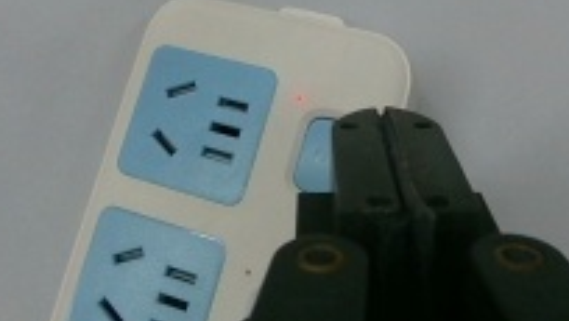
(1) From where this photo was taken, how far away is the point at [308, 168], in cm? Just the number.
Solution: 14.1
(2) Tell me the distance from the viewpoint to the point at [96, 168]. Report lengths in cm. Just the number.
Solution: 18.9
(3) Estimate the camera's range to the end socket at [193, 124]. Report lengths in cm. Just the number.
Solution: 15.0
(4) How far would I have to move to get from the tiny red light at [294, 96] to the cream power strip at [202, 202] in a straight line, in cm? Just the number.
Solution: 3.3
(5) distance from the point at [54, 46] to the point at [96, 168], in cm? Just the number.
Solution: 4.4
(6) Depth estimate for the small blue switch at [310, 154], please. Report lengths in cm. Just the number.
Solution: 14.2
(7) Checking: how far is the tiny red light at [294, 96] from my camera right now, in cm? Just the number.
Solution: 14.5
(8) What distance is the cream power strip at [202, 202] from the camera at, in cm? Just the number.
Solution: 14.7
